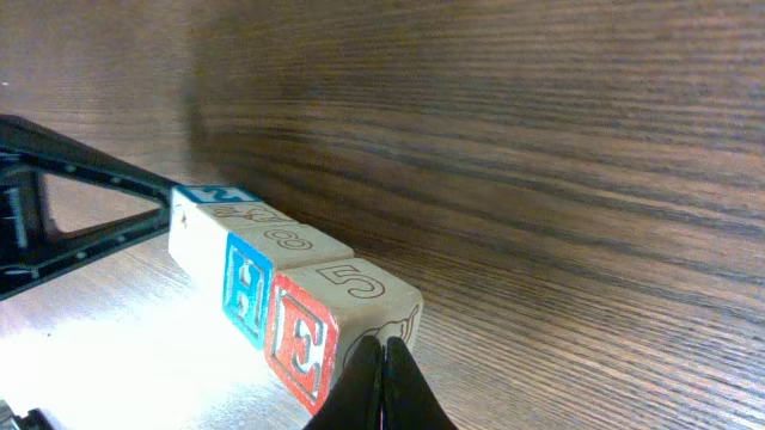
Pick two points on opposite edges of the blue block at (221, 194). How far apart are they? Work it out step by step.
True span ≈ 2.8 cm
Opposite edges: (183, 194), (251, 194)
Span in pixels = 251 − 183 = 68 px
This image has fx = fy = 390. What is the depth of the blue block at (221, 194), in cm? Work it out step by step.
Depth = focal length × true span / span in pixels = 390 × 2.8 / 68 = 16.1 cm
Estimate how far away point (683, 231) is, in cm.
9.5
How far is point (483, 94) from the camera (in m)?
0.12
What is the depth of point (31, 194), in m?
0.16
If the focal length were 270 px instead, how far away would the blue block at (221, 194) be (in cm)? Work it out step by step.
Depth = focal length × true span / span in pixels = 270 × 2.8 / 68 = 11.1 cm
